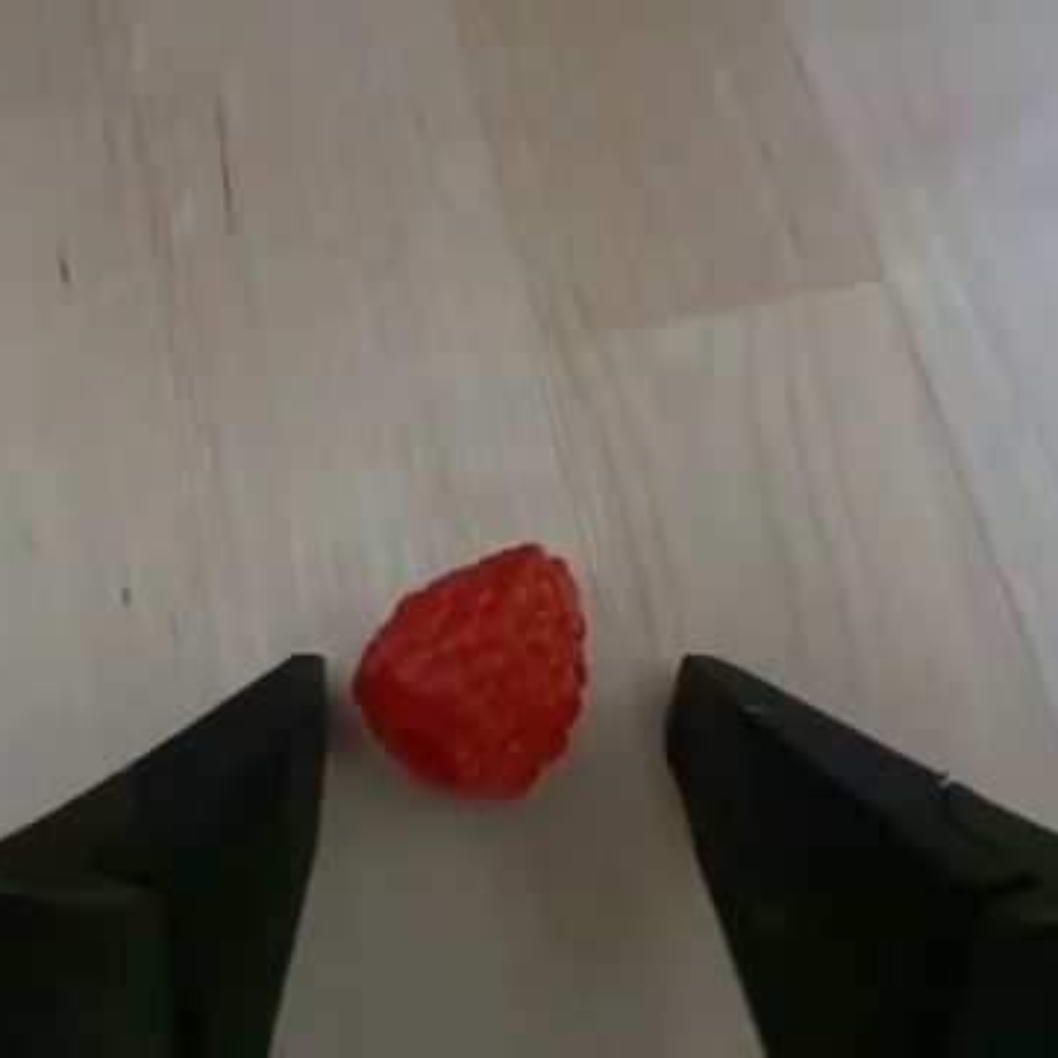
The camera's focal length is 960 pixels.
The red fruit is approximately 2.4 cm in width.
The distance from the camera to the red fruit is 9.3 cm.
